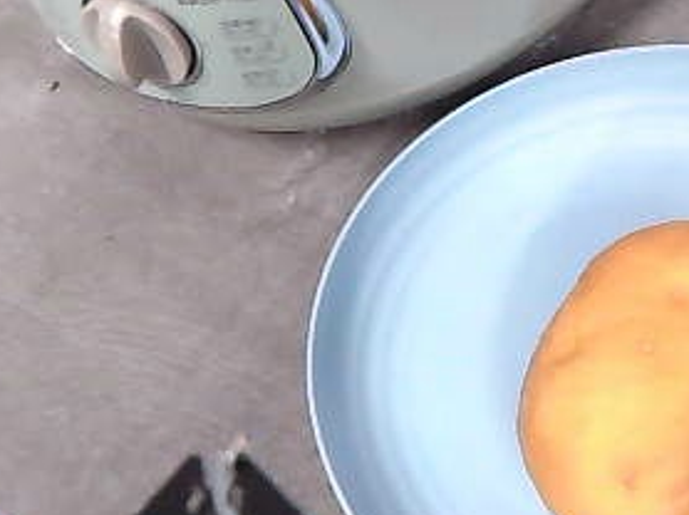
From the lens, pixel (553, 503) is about 30.1 centimetres away.
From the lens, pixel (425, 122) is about 41.0 centimetres away.
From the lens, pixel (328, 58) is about 34.5 centimetres away.
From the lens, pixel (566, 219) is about 37.5 centimetres away.
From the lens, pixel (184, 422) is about 38.1 centimetres away.
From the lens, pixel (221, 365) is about 38.8 centimetres away.
